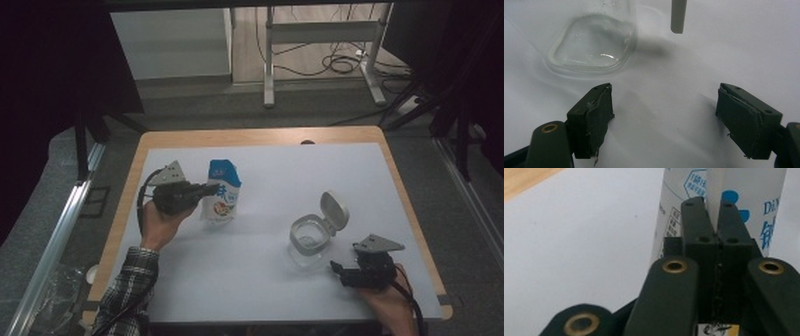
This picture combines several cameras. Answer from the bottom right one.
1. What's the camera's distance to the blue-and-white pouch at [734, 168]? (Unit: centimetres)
11.9 centimetres
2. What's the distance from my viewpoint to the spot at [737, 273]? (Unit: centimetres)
8.6 centimetres
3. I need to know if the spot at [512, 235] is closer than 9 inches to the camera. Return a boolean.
false
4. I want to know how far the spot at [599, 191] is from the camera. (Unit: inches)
13.5 inches
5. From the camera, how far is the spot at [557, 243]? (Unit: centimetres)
28.9 centimetres
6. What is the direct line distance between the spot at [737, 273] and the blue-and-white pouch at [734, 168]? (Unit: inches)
2.1 inches
